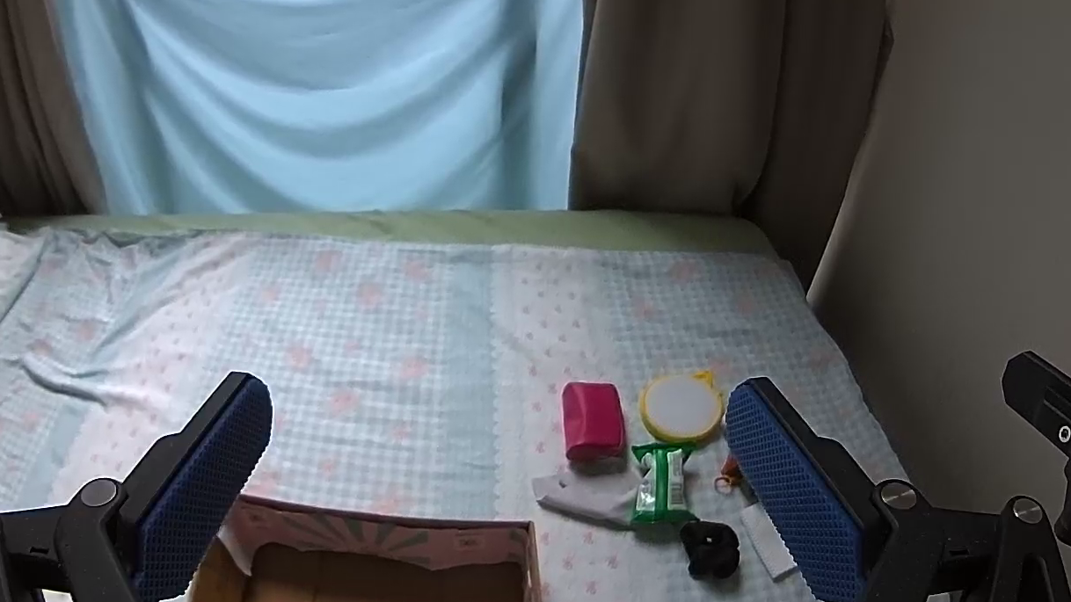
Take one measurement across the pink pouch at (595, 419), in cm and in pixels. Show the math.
True size ≈ 7.4 cm
Edges: (562, 423), (623, 417)
Size in the image = √((623 − 562)² + (423 − 417)²) = 61 px
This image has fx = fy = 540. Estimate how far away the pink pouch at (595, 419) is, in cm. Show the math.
Distance from the camera = focal length × true size / size in the image = 540 × 7.4 / 61 = 65.5 cm
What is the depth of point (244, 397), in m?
0.102
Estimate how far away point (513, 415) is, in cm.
66.6
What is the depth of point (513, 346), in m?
0.763
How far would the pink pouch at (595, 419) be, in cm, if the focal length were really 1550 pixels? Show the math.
Distance from the camera = focal length × true size / size in the image = 1550 × 7.4 / 61 = 188.0 cm
